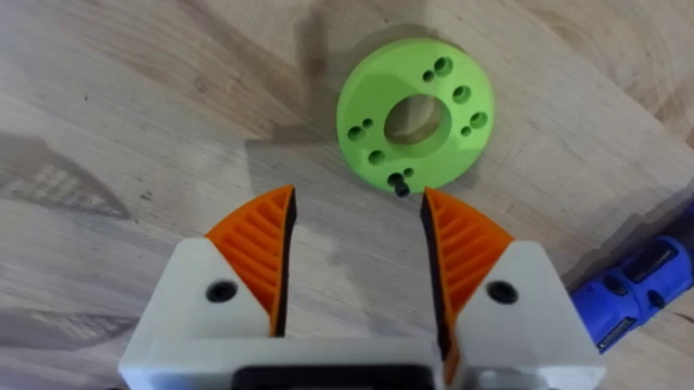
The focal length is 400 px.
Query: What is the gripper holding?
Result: Nothing, it looks empty
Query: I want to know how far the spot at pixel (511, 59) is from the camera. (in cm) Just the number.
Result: 23
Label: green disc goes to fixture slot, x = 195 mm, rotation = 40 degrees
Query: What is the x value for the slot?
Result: 195 mm
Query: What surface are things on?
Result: A light wooden surface
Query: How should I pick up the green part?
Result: Grip it gently by its outer edge, taking care not to knock the small dark screw at its rim.
